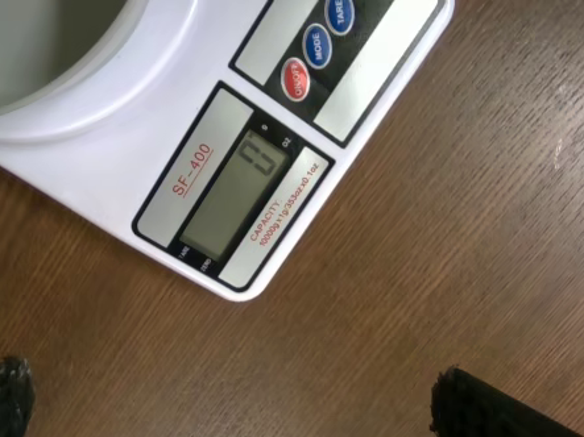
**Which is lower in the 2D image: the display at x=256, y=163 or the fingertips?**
the fingertips

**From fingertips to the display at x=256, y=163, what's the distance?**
10 centimeters

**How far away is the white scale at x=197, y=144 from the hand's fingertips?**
10 centimeters

